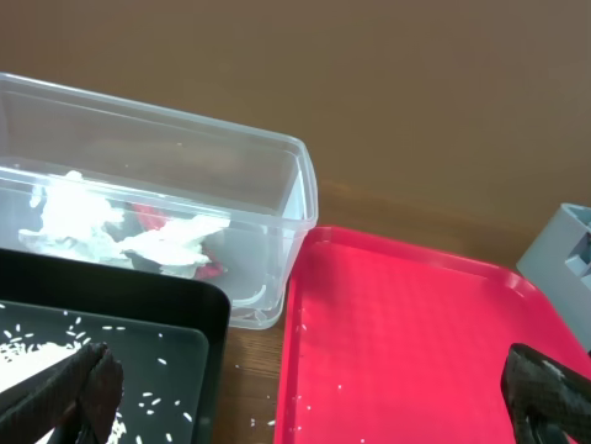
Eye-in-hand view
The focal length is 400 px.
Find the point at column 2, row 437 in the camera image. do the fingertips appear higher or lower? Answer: The fingertips are higher in the camera image.
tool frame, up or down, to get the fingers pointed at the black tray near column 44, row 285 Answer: You'd move down.
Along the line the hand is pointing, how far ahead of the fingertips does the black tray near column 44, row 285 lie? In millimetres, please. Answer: It's 165 millimetres.
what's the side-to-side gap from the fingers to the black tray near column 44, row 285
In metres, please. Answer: It comes to 0.192 metres left.
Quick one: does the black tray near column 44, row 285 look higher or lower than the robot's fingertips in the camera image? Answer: In the camera image, the black tray near column 44, row 285 appears higher than the robot's fingertips.
